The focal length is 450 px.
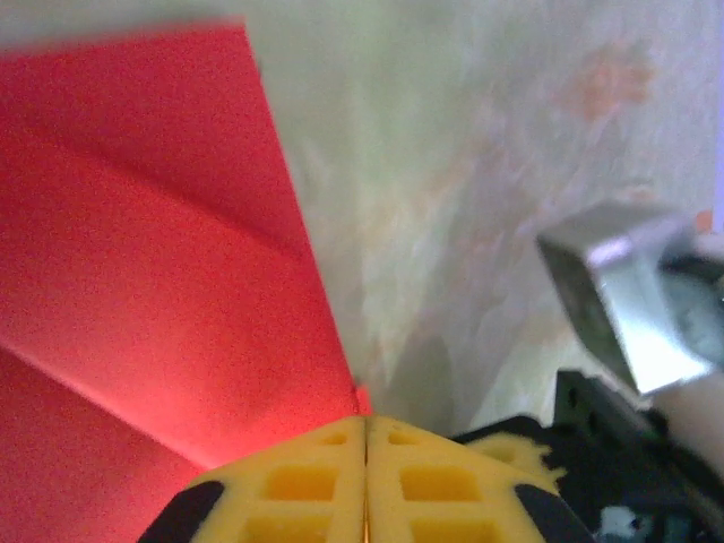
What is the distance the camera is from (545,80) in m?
0.200

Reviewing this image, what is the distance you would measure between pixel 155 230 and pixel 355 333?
6.4 cm

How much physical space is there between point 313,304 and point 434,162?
67 millimetres

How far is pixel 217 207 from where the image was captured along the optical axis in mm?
102

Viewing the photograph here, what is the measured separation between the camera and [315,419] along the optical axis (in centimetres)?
12.4

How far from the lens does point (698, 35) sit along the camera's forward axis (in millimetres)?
372

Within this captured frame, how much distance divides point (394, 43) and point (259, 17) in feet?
0.153

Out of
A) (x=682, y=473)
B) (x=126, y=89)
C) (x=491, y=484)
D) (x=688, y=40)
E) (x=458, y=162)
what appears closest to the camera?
(x=491, y=484)

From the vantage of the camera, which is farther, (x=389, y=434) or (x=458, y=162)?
(x=458, y=162)

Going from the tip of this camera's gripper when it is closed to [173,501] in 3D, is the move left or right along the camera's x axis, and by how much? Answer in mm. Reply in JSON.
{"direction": "left", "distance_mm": 27}

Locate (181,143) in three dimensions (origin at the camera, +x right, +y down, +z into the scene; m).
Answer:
(-0.039, -0.028, 0.095)

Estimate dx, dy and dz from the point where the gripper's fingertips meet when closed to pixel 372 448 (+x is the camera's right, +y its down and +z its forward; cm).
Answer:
(0.1, 0.0, -2.0)

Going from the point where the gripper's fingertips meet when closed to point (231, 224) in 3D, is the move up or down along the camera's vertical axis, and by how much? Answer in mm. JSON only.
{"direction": "up", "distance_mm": 41}

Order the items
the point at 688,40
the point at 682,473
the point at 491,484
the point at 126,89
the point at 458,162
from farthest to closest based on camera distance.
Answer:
the point at 688,40, the point at 458,162, the point at 682,473, the point at 126,89, the point at 491,484

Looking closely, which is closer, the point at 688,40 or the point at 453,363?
the point at 453,363

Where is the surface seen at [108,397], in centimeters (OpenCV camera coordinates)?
(-5.1, 2.5, 8.9)

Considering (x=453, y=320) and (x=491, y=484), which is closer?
(x=491, y=484)

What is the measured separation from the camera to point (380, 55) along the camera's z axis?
132mm

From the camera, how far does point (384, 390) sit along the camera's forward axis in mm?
143

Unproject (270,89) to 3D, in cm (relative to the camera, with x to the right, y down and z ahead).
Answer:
(-2.2, -4.4, 10.8)

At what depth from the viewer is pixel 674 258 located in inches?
3.79

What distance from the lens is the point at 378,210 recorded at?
136mm

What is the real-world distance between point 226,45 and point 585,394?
146 mm

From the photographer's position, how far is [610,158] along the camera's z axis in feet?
0.850

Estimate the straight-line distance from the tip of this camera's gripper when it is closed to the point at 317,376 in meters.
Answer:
0.031

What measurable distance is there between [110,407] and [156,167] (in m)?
0.050

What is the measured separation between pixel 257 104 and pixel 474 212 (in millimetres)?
95
